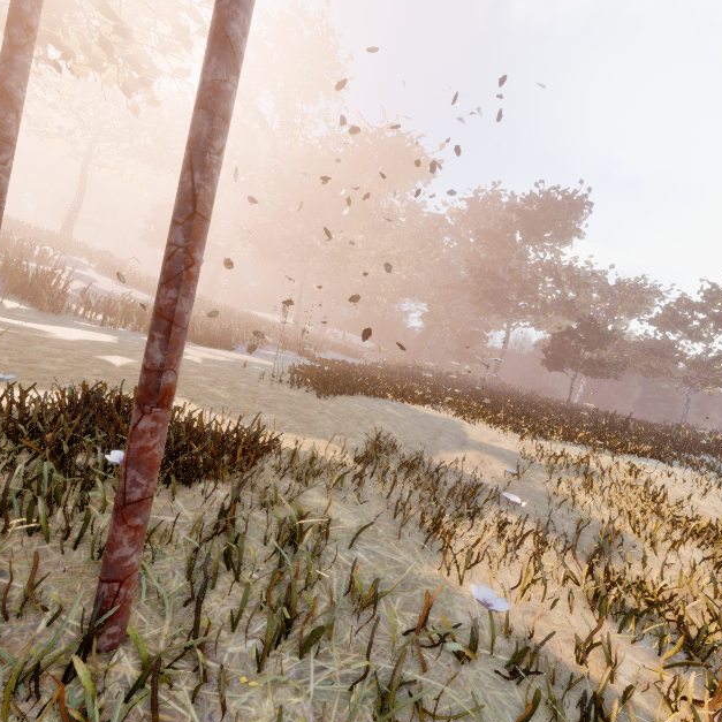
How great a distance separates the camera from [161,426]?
1693 millimetres

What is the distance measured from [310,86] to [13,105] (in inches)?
2262

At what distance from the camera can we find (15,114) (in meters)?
2.55

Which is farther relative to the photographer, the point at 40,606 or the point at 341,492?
the point at 341,492

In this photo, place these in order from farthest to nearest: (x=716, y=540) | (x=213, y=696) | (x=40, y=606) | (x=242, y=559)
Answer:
(x=716, y=540), (x=242, y=559), (x=40, y=606), (x=213, y=696)

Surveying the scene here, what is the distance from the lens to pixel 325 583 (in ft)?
8.57

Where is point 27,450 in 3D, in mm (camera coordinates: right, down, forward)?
(-2935, 790, 3230)

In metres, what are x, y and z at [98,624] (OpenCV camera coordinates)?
(-1.20, 1.20, 1.68)

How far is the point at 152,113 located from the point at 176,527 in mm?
44193

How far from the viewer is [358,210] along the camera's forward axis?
47415 millimetres

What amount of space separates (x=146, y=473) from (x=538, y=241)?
54695 mm

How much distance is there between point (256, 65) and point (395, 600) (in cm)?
6129

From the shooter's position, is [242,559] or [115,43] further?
[115,43]

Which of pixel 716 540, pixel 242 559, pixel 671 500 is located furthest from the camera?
pixel 671 500

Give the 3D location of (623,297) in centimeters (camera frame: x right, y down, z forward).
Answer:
(3758, -906, 5286)

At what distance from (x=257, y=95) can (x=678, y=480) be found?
2405 inches

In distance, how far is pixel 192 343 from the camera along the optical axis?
1699 cm

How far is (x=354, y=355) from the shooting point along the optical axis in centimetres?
4477

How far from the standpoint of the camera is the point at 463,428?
1084cm

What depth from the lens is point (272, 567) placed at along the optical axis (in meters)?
2.60

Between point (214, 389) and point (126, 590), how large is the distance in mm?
6730

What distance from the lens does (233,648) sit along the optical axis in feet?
6.27
